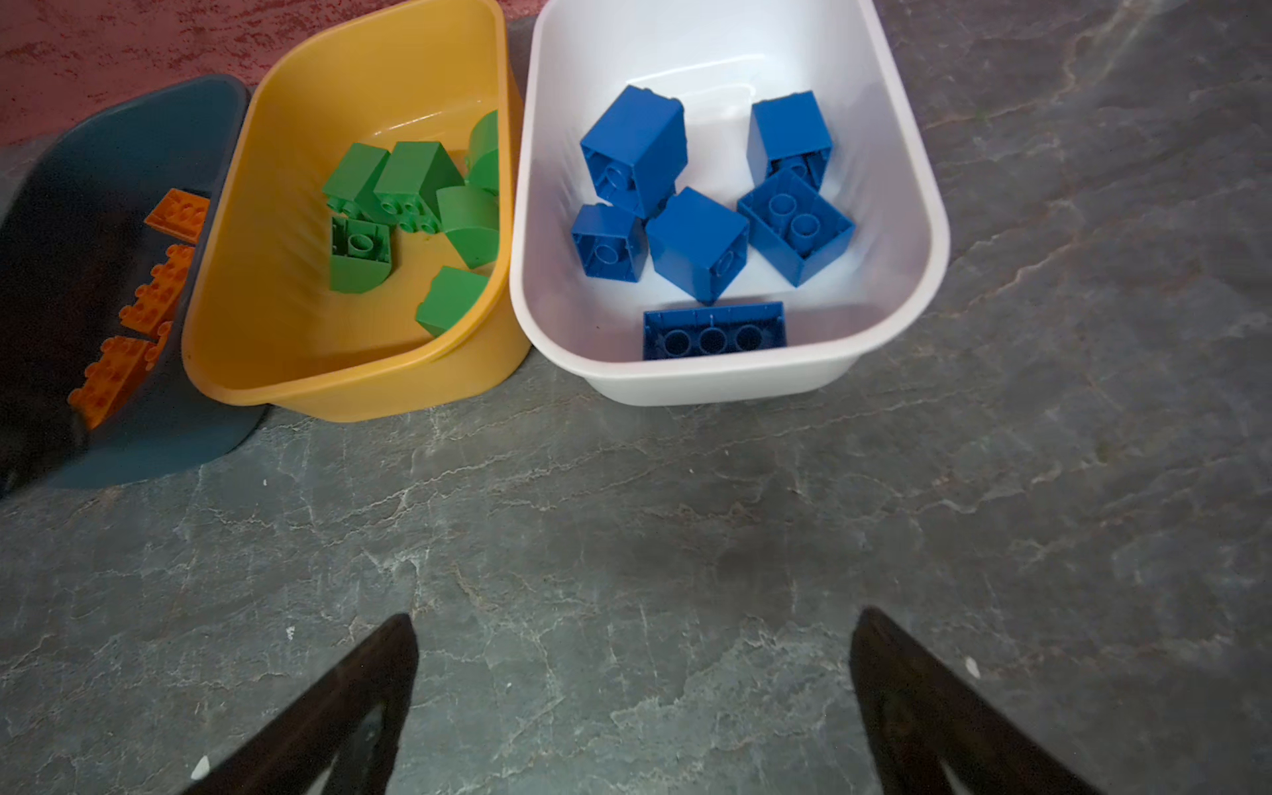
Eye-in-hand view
Operator: Width of the blue block near 633,142 please.
Robot: About 4.6 centimetres, judging by the image.
Operator: Depth-wise, which is further back, the green block near 457,288 or the white tub near 717,53?
Robot: the white tub
Operator: How far is the yellow tub near 399,75 from me, looking through this camera?
Robot: Approximately 30.7 centimetres.
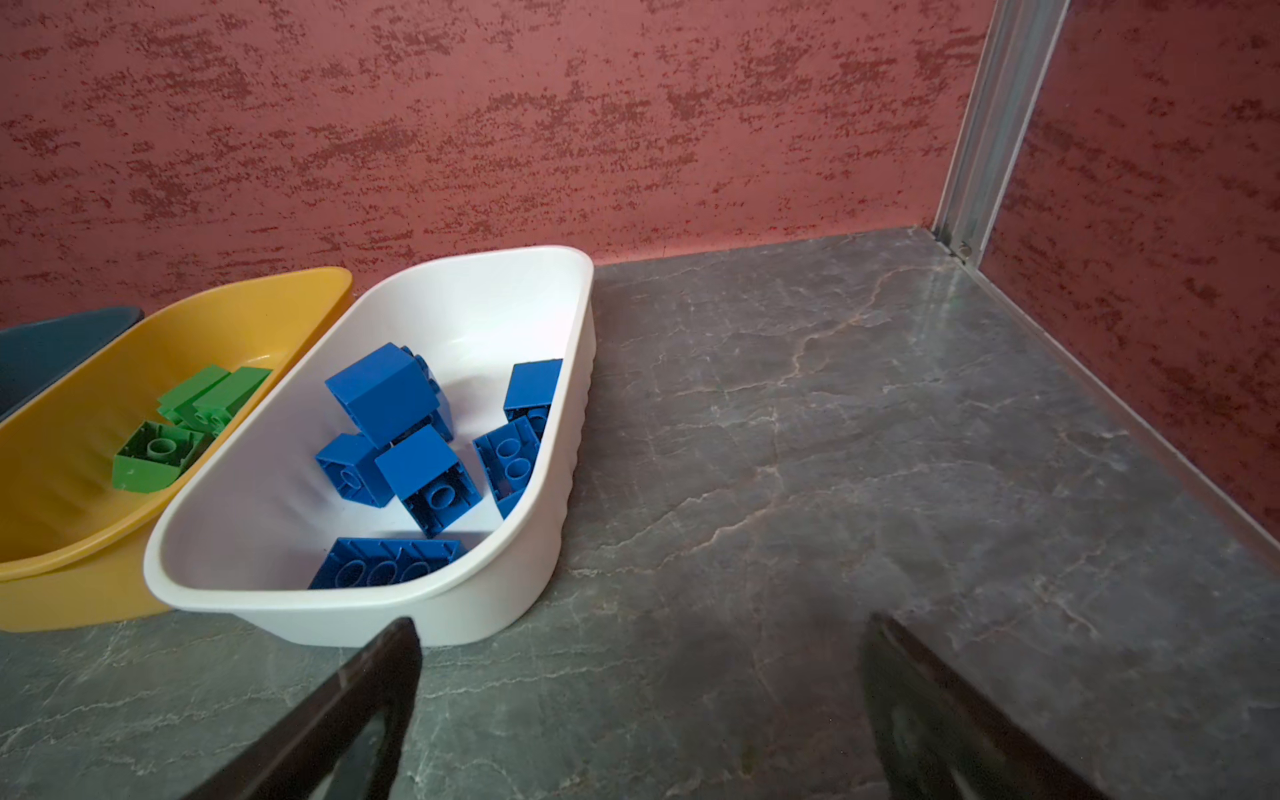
Operator: Depth-wise, which is further back, the green block near 157,454 or the blue block near 429,479?
Robot: the green block
Operator: How far is the white tub from me, looking through this camera?
Robot: Approximately 35.2 centimetres.
